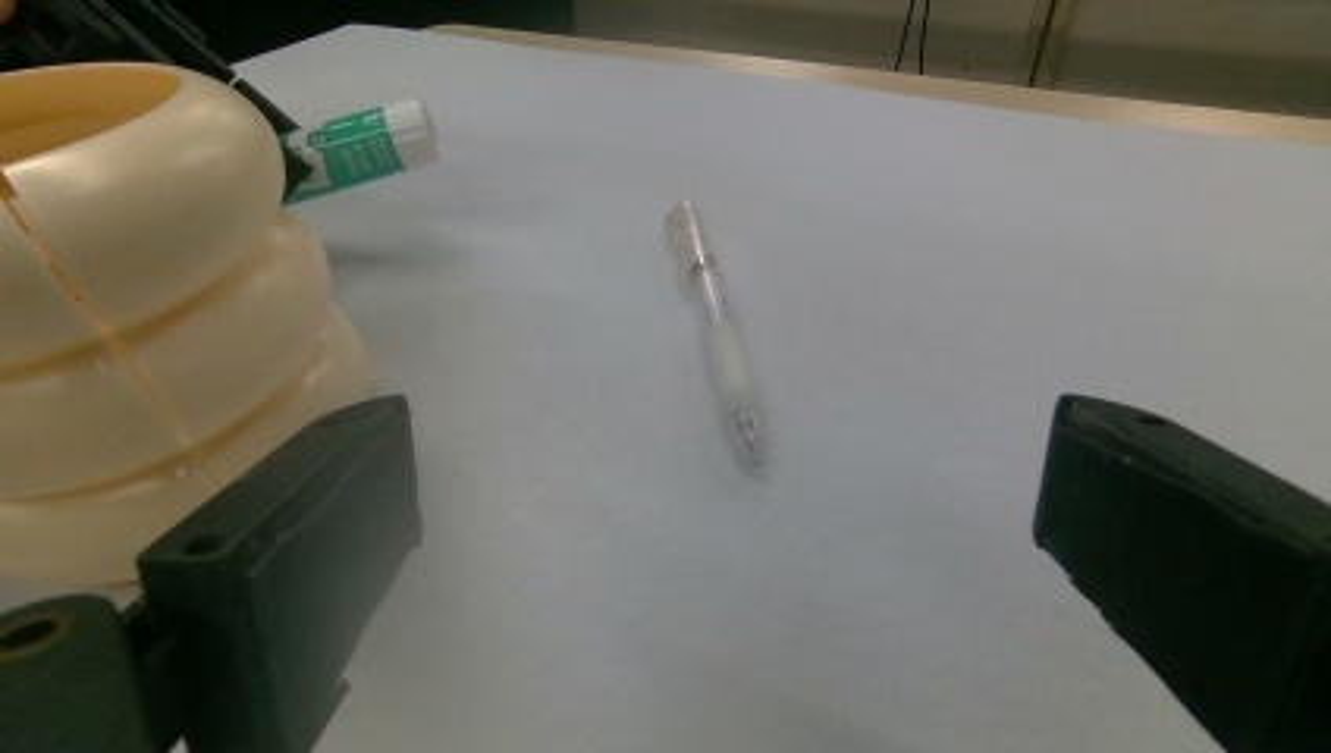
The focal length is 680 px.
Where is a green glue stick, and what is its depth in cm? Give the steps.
Position in the image: (371, 145)
Endpoints: (308, 162), (432, 127)
Span in pixels = sqrt((432 - 308)**2 + (162 - 127)**2) = 129 px
Physical span ~ 4.7 cm
Distance from the camera = focal length * physical span / span in pixels = 680 * 4.7 / 129 = 24.8 cm
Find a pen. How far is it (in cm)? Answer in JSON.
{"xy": [726, 362], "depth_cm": 21.3}
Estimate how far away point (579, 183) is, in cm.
32.4
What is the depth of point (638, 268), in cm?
26.2
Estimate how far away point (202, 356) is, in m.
0.143
